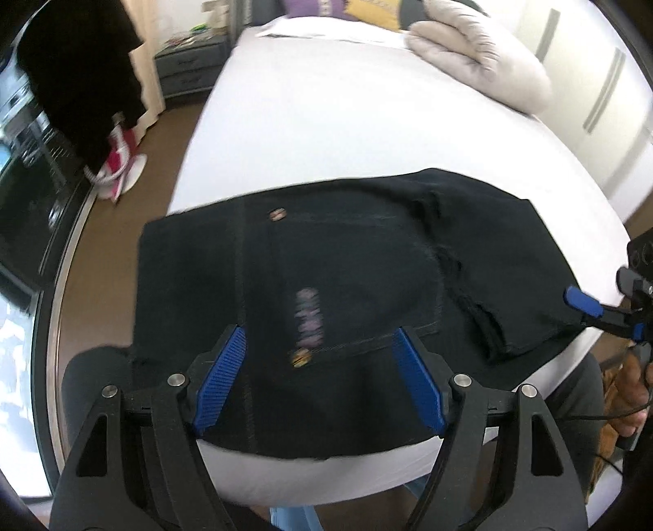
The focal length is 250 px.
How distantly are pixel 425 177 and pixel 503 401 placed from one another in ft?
1.10

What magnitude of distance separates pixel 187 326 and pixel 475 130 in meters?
0.73

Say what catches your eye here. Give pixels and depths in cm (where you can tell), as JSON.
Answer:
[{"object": "black pants", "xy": [367, 278], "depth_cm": 24.0}, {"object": "white bed", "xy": [347, 122], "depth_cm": 41.5}, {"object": "grey nightstand", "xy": [191, 69], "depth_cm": 112.8}, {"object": "rolled beige duvet", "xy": [482, 56]}]

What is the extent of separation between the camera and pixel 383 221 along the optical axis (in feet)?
0.92

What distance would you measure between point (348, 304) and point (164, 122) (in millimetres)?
1919

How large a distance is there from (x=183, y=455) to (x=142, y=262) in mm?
247

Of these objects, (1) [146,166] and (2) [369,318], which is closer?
(2) [369,318]

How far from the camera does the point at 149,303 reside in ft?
0.68

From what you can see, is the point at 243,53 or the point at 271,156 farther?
the point at 243,53

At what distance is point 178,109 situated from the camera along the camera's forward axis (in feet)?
4.68

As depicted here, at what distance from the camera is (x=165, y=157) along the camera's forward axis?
1.19m

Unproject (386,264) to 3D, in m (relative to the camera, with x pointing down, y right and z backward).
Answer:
(-0.001, 0.065, -0.250)

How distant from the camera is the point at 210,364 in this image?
0.09m

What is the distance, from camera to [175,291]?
0.21 m

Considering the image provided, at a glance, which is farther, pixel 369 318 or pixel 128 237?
pixel 128 237

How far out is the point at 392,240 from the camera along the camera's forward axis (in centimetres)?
26.7

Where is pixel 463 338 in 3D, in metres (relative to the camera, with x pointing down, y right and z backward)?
(0.072, 0.142, -0.223)

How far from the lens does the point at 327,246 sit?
0.26 metres
